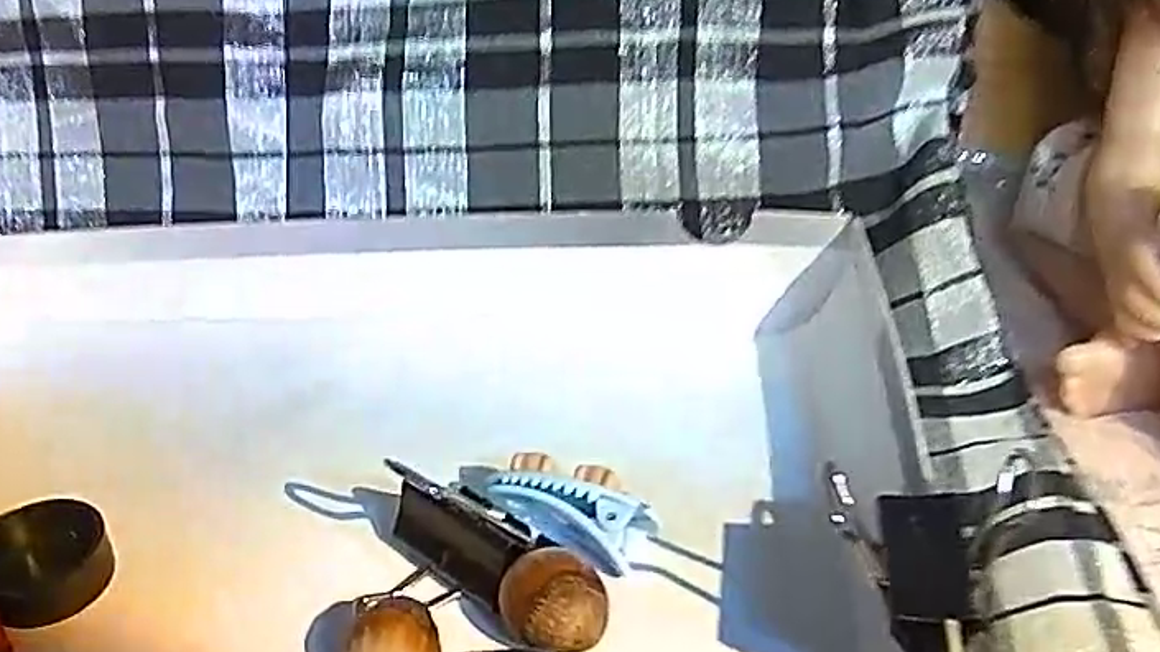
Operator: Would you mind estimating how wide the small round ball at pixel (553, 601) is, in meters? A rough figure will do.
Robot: 0.02 m
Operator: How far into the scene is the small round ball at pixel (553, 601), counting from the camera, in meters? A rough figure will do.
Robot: 0.22 m
